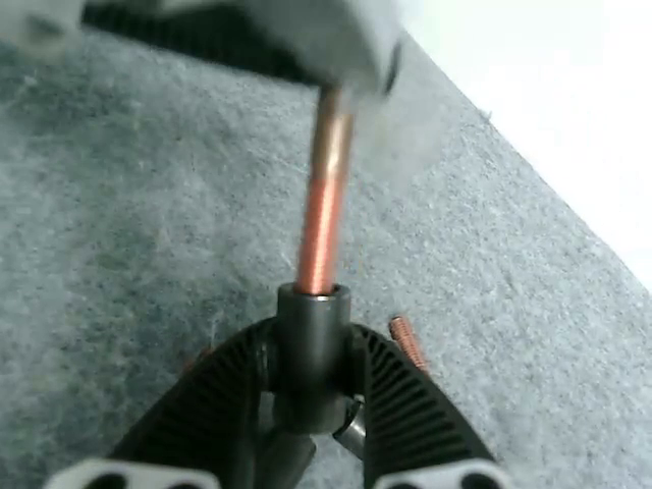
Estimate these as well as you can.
### distance camera the point at 160,279
(in centimetres) Reply in plain English.
I'd say 18.7 centimeters.

### distance camera the point at 280,208
(in centimetres) Reply in plain English.
I'd say 24.4 centimeters.

### distance camera the point at 342,51
(in centimetres) Reply in plain English.
I'd say 9.5 centimeters.

### distance camera the point at 3,207
(in centimetres) Reply in plain English.
I'd say 17.4 centimeters.

### distance camera the point at 179,305
(in centimetres) Reply in plain English.
I'd say 18.5 centimeters.

### distance camera the point at 149,29
(in centimetres) Reply in plain English.
I'd say 10.8 centimeters.

### What's the depth of the point at 237,65 in this frame (centimetres)? Reply in plain English.
Roughly 11.1 centimeters.

